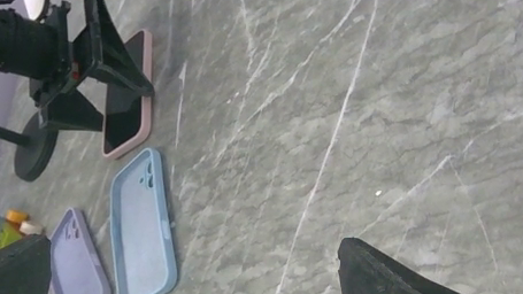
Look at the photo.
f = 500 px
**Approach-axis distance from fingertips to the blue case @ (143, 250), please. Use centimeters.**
17.2 centimeters.

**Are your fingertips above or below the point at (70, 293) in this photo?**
The fingertips appear above the point at (70, 293) in the photo.

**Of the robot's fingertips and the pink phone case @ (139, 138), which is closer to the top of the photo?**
The pink phone case @ (139, 138) is nearer the top of the photo than the robot's fingertips.

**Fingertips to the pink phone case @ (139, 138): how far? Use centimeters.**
Something like 39.1 centimeters.

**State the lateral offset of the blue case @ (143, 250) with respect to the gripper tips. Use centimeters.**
5.9 centimeters left or so.

